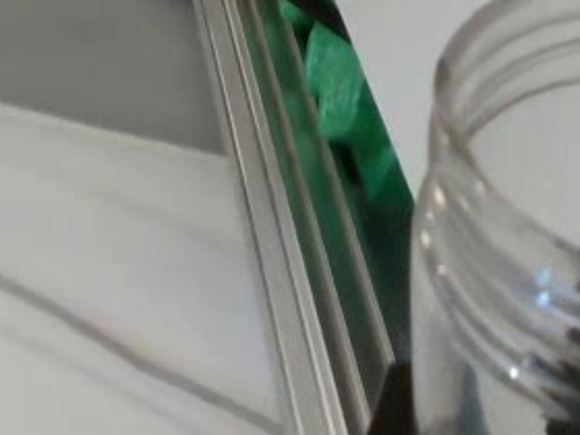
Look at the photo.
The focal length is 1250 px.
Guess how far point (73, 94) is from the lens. 956 mm
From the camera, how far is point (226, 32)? 1013 mm
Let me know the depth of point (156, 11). 1093 mm
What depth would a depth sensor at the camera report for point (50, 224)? 838 mm
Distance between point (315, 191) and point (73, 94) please 222 mm
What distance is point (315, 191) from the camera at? 850 mm
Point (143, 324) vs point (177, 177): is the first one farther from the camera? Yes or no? no
